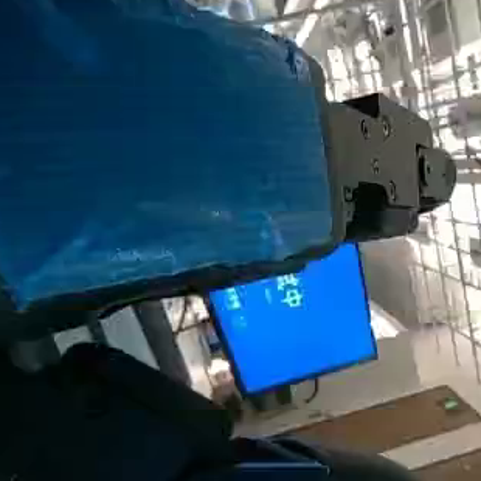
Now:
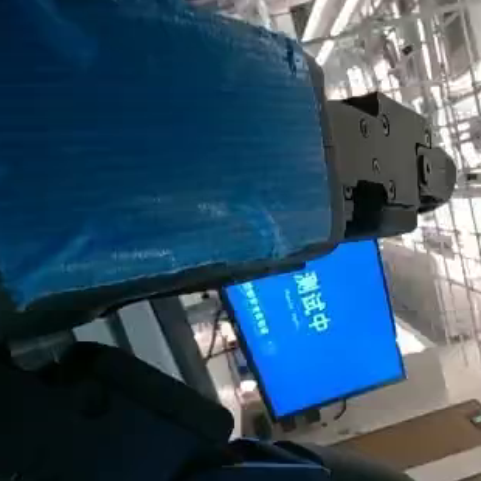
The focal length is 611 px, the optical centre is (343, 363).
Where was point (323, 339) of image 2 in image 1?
[297, 317]
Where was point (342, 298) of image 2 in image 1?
[318, 279]
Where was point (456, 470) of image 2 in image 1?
[426, 455]
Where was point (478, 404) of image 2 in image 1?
[449, 390]
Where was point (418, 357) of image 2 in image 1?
[391, 342]
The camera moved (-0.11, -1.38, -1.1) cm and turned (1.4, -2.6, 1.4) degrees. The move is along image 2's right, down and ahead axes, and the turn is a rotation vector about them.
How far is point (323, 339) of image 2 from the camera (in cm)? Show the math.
In image 1: (297, 317)
Lens distortion: small
With the camera's turn undone = (297, 317) rotated by (-1.4, 2.6, -1.4) degrees = (324, 333)
Disparity in y = 333 - 339 = -6 px, too small to triangulate
Depth by eye: about 138.8 cm
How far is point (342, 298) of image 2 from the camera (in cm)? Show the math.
In image 1: (318, 279)
Lens distortion: small
With the camera's turn undone = (318, 279) rotated by (-1.4, 2.6, -1.4) degrees = (344, 295)
Disparity in y = 295 - 298 = -3 px, too small to triangulate
Depth by eye: about 135.3 cm
